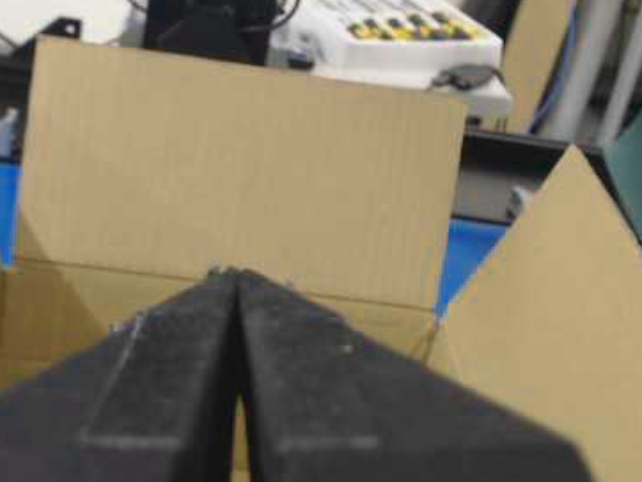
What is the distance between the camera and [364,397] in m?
0.107

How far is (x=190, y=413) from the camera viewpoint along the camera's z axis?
9.6cm

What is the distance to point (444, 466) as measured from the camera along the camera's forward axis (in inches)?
3.60

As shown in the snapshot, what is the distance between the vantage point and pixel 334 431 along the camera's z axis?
0.315 ft

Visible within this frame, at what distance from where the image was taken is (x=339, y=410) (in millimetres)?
102

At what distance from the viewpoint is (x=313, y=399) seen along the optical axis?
10.4 centimetres
